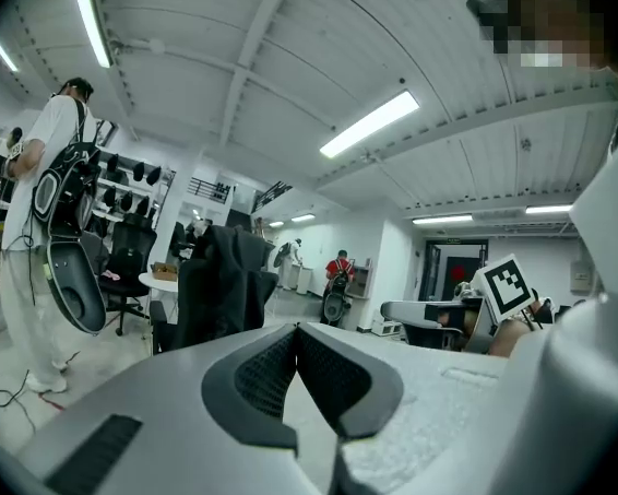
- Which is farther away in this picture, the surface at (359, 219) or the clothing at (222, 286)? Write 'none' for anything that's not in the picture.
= surface at (359, 219)
